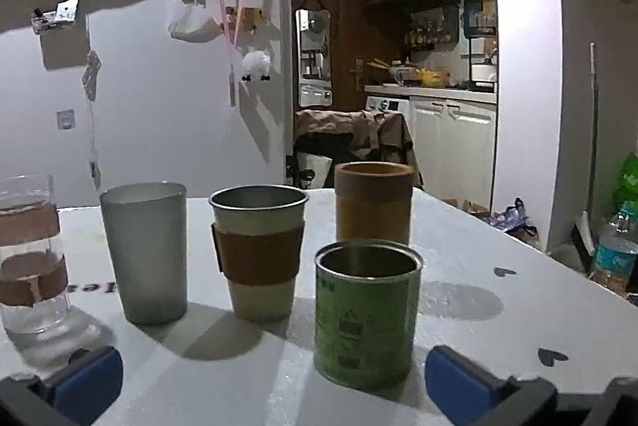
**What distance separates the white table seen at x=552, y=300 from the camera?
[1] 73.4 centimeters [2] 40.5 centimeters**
[2] 40.5 centimeters

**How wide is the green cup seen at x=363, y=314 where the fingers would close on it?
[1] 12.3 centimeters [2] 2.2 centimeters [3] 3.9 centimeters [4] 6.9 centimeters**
[4] 6.9 centimeters

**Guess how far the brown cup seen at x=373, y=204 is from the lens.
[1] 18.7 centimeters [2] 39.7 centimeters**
[2] 39.7 centimeters

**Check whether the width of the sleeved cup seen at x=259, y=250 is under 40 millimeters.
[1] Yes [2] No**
[2] No

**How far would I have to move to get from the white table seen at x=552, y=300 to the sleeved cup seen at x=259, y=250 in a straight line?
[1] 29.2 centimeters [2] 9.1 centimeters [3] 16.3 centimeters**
[1] 29.2 centimeters

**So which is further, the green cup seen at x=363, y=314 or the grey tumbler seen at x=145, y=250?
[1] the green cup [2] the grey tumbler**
[2] the grey tumbler

